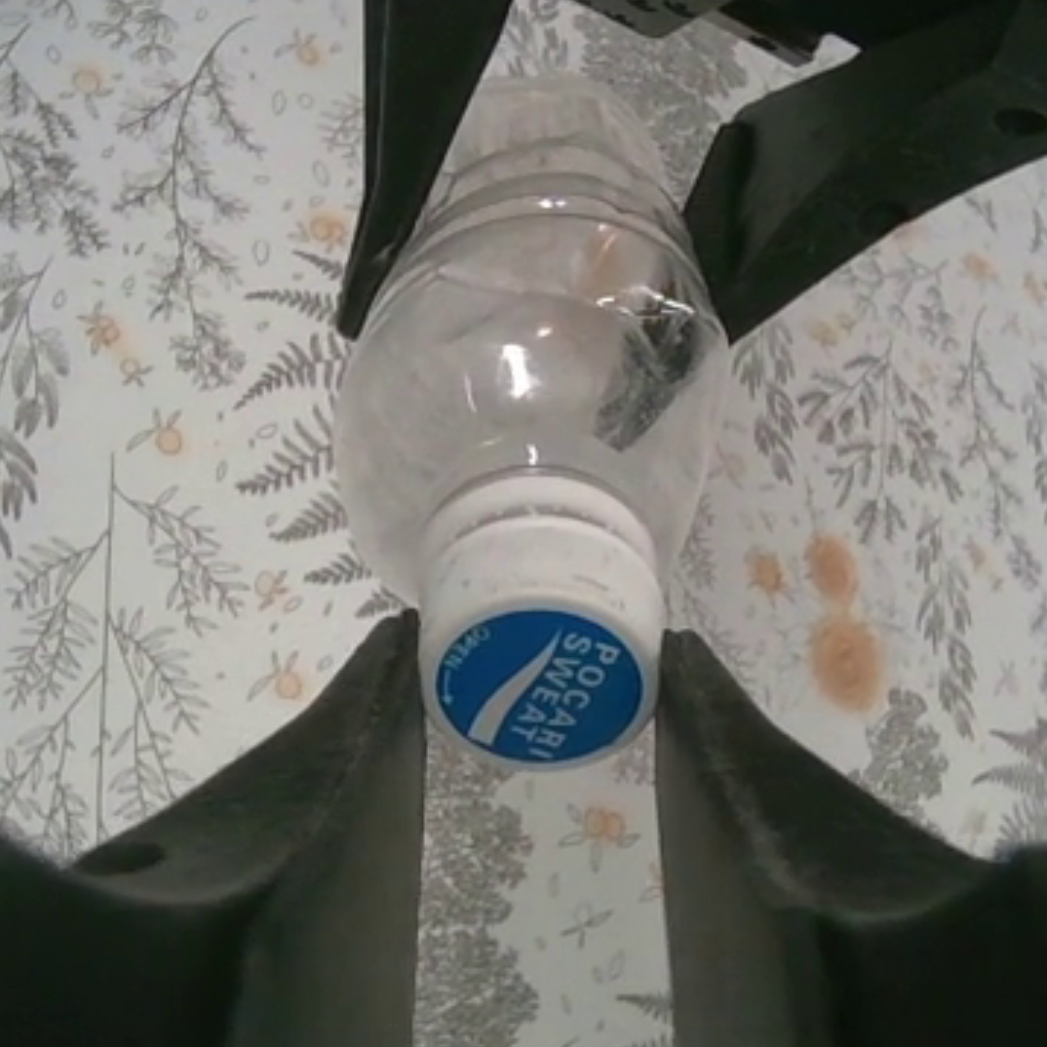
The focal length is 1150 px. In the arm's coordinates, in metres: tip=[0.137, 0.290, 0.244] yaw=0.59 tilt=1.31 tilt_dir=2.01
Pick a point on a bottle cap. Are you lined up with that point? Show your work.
Bottle cap: pixel (536, 659)
Going straight down, the gripper lands at: (548, 655)
Offset right in the image ≈ -0.008 m
Offset up in the image ≈ -0.005 m
Image right, in the arm's axes = (cos(yaw), sin(yaw)) = (cos(0.59), sin(0.59)) = (0.831, 0.556)
Image up, in the arm's axes = (-sin(yaw), cos(yaw)) = (-0.556, 0.831)
Move = offset right · image right + offset up · image up = -0.008 · (0.831, 0.556) + (-0.005) · (-0.556, 0.831) = (-0.004, -0.009) m
New position = tip + move = (0.137, 0.290) + (-0.004, -0.009) = (0.133, 0.281) m
Length of the move = √((-0.004)² + (-0.009)²) = 0.010 m
Lined up (within 0.02 m)? 0.010 < 0.02, so yes
